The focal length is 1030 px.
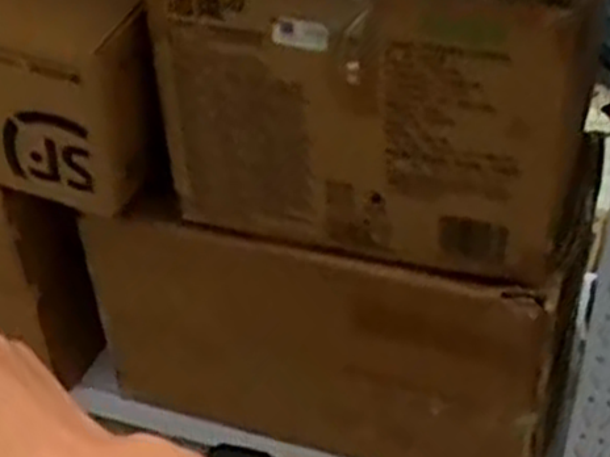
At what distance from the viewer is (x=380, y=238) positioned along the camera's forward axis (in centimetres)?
101.1

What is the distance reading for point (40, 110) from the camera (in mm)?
976

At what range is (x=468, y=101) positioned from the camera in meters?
0.865

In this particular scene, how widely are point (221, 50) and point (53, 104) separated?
6.73 inches

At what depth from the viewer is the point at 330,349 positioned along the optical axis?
110.5cm

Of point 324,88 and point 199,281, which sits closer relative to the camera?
point 324,88

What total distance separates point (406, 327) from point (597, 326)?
18.6 centimetres

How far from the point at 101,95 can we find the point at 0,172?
193 millimetres

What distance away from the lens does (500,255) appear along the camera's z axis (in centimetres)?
99.1

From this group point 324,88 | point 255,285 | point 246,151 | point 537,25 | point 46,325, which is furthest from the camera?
point 46,325

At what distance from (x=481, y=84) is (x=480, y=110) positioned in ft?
0.091

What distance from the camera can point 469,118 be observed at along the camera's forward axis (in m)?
0.880

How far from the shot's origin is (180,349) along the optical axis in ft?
3.987

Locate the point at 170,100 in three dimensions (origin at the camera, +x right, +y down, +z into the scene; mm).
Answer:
(-129, -123, 985)

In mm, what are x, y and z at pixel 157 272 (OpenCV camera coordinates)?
(-164, 49, 1145)

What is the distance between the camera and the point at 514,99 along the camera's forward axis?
861mm

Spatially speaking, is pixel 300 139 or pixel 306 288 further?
pixel 306 288

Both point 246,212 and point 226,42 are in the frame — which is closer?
point 226,42

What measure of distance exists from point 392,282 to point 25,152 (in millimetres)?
389

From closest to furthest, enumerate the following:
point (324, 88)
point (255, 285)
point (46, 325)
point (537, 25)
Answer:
point (537, 25) < point (324, 88) < point (255, 285) < point (46, 325)

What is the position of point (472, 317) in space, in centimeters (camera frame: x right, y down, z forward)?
(16.1, 8.5, 99.0)

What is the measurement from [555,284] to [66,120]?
0.504m

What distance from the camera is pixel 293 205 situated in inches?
39.85
